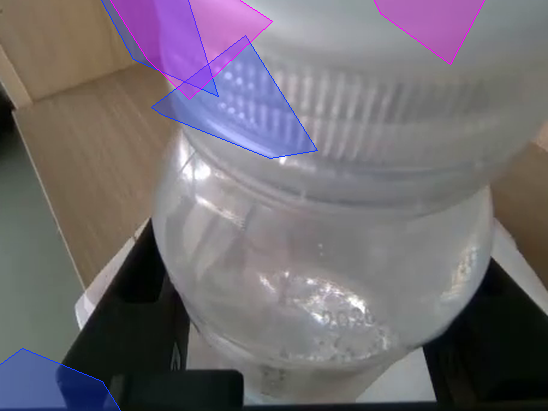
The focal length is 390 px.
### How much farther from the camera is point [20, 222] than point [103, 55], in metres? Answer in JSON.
{"value_m": 0.745}

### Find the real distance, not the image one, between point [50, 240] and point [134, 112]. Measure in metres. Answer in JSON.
{"value_m": 0.928}

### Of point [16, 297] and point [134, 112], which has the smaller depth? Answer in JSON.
{"value": "point [134, 112]"}

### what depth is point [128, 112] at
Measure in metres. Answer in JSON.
{"value_m": 0.467}

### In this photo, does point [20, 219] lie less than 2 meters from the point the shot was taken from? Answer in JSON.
{"value": true}

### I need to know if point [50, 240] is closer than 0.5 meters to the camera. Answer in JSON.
{"value": false}

